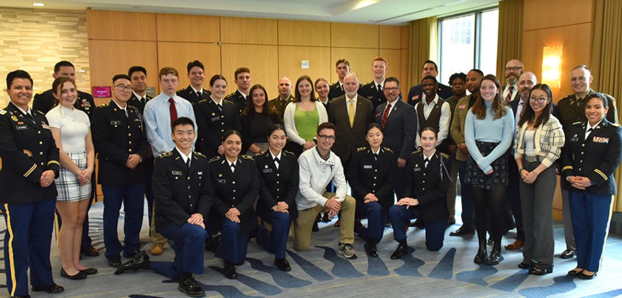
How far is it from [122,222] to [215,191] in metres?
2.33

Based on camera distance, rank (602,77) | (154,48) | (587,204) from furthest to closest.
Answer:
(154,48)
(602,77)
(587,204)

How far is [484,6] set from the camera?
7.73m

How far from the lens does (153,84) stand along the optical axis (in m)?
8.05

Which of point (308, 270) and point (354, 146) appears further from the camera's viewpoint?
point (354, 146)

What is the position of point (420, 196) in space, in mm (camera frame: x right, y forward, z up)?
(1055, 4613, -455)

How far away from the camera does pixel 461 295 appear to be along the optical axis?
139 inches

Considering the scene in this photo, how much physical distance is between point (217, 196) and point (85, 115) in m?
1.24

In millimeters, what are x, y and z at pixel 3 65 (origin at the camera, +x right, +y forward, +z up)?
(-4928, 7652, 1331)

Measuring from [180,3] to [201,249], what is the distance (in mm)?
5112

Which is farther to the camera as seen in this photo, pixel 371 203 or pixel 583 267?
pixel 371 203

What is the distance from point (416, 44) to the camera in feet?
30.7

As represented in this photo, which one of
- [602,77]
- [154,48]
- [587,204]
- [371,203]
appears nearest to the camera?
[587,204]

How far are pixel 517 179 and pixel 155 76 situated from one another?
599 centimetres

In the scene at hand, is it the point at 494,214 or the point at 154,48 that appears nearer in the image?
the point at 494,214

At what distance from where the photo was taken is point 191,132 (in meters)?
3.79

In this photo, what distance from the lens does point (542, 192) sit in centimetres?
386

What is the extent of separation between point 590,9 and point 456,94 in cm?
193

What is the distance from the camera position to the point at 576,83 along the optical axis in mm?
4184

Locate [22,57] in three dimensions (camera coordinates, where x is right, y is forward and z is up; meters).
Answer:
(-4.67, 7.72, 1.48)

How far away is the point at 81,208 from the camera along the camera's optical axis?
3.77 metres

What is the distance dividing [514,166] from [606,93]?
1.97m

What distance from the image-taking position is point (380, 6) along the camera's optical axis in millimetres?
7535
